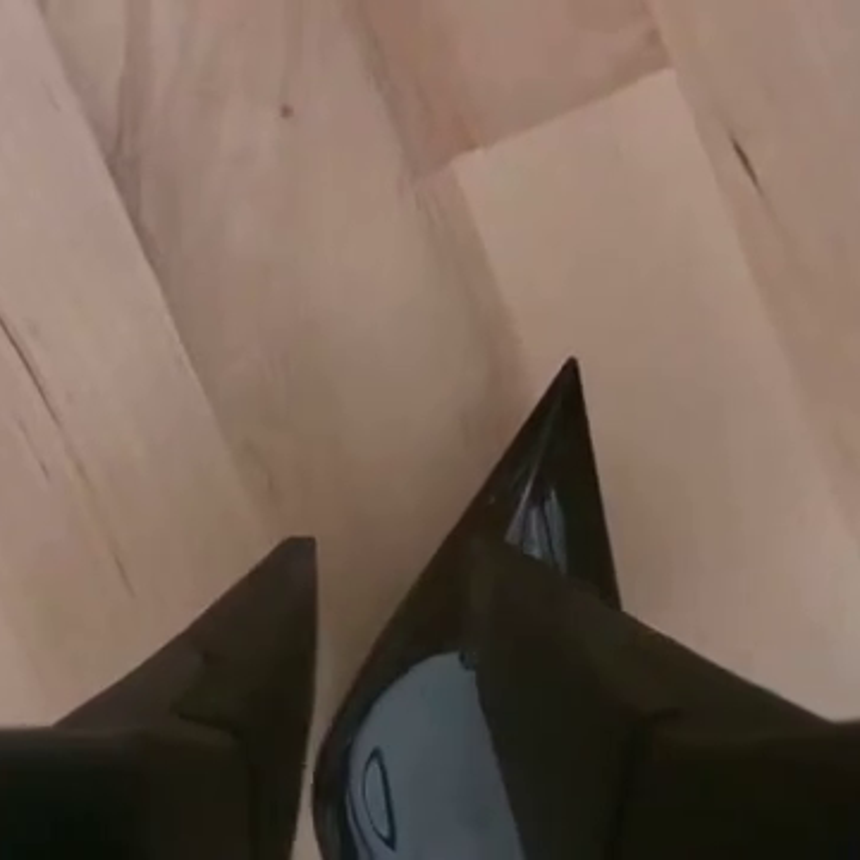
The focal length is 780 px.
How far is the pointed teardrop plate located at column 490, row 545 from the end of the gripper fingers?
roughly 1.5 centimeters
